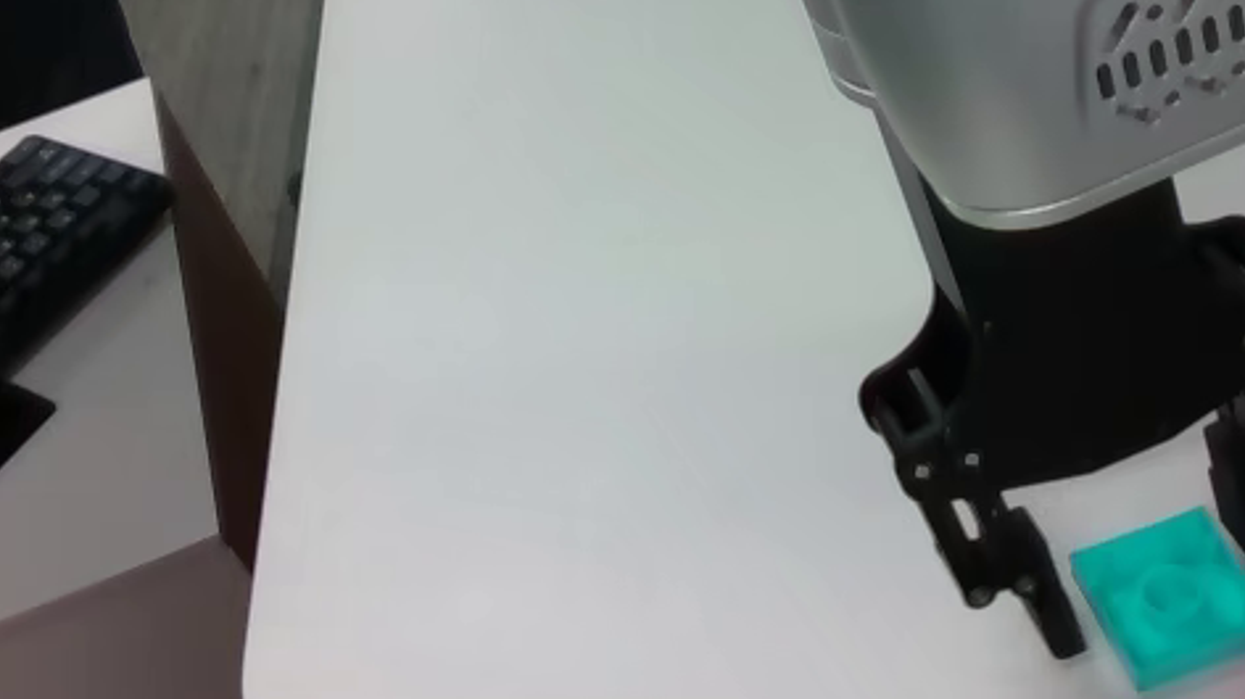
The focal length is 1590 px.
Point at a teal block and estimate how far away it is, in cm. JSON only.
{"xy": [1177, 605], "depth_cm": 34.2}
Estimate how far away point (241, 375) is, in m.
0.861
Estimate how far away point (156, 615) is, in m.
0.728
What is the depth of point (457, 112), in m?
0.531
